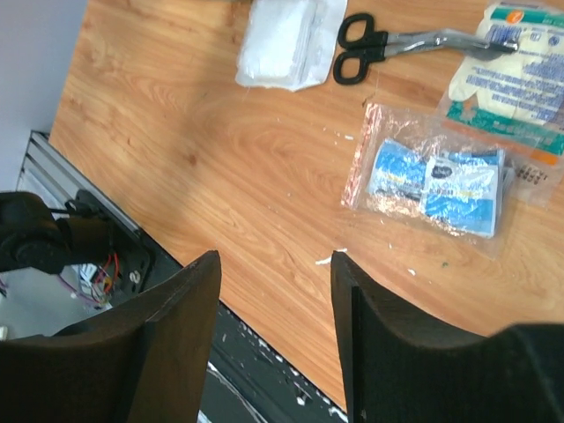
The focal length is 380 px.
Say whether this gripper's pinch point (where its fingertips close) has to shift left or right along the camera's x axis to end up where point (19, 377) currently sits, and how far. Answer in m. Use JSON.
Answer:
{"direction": "left", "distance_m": 0.027}

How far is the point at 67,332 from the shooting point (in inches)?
2.80

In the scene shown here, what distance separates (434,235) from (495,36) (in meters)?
0.15

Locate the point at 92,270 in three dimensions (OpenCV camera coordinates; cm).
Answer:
(-27.3, 8.4, 54.9)

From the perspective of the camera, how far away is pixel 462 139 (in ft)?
0.91

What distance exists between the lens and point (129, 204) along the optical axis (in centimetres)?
51.1

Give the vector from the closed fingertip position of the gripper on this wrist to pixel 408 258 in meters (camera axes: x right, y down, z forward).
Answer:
(0.103, 0.019, 0.150)

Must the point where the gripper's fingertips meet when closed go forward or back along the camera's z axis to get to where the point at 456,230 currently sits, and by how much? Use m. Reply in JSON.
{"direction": "forward", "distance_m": 0.124}

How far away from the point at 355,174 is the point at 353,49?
0.358 ft

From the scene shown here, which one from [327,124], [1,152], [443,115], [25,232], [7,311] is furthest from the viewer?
[7,311]

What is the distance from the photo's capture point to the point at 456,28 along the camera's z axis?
28.4cm

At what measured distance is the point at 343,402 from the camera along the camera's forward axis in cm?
32.6

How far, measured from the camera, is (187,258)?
1.455 feet

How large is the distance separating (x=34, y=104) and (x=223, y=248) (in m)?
0.50

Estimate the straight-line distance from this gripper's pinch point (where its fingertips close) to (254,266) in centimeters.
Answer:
24.2

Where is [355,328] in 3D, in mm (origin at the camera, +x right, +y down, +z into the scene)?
(18, 28, 90)

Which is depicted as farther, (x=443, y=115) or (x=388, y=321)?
(x=443, y=115)

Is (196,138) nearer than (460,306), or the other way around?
(460,306)

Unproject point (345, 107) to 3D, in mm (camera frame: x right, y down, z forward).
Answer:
(57, -93, 334)

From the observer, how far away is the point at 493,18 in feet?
0.85

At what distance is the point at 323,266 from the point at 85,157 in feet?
1.42

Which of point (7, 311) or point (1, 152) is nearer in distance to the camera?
point (1, 152)

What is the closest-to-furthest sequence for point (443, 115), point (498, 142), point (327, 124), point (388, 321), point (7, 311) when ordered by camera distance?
point (388, 321), point (498, 142), point (443, 115), point (327, 124), point (7, 311)

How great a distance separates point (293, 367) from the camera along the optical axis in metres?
0.36

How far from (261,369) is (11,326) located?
22.68 inches

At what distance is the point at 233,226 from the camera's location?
0.41 metres

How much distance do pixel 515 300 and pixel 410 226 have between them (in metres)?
0.09
